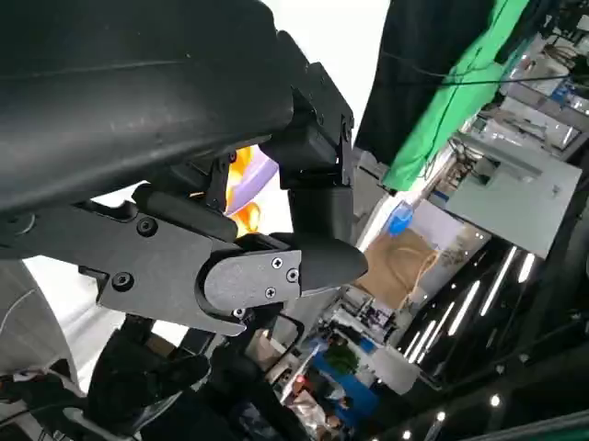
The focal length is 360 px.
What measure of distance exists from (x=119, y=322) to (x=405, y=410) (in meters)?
5.303

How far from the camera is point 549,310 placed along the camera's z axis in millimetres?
3645

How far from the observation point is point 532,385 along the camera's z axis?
300.4cm

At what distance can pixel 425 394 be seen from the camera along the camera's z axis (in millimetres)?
4710

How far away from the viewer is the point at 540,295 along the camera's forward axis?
3.789m

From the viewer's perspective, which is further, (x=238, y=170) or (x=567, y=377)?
(x=567, y=377)

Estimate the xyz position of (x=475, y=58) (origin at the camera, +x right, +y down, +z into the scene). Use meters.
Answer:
(0.351, -0.328, 0.716)

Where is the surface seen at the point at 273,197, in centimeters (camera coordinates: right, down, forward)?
(-3.9, -3.8, 55.5)

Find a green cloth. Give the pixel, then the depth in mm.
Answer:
(447, 116), 846 mm

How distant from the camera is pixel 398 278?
1.305 m

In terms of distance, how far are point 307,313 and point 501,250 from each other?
2.868m

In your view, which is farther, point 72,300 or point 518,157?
point 518,157

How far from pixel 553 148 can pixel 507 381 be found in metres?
3.364

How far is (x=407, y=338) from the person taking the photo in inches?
208.74

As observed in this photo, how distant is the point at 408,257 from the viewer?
4.303ft

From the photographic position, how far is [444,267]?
18.829 feet

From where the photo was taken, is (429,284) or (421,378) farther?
(429,284)

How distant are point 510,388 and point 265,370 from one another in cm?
272.2
